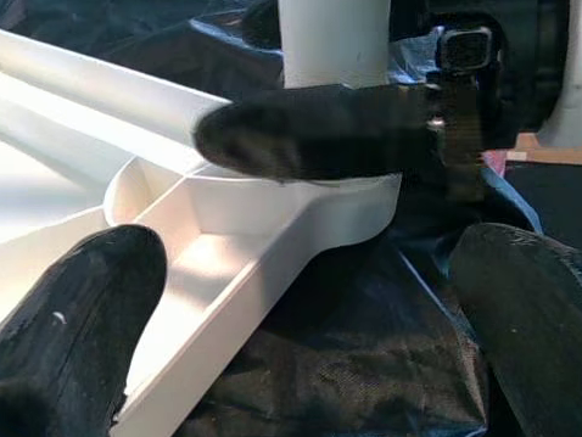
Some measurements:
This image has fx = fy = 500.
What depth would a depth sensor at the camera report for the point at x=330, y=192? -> 17.1cm
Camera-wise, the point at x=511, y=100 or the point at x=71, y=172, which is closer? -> the point at x=511, y=100
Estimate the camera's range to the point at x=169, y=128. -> 23.3cm
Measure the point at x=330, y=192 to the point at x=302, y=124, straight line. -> 4.0cm
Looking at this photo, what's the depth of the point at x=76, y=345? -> 6.3cm
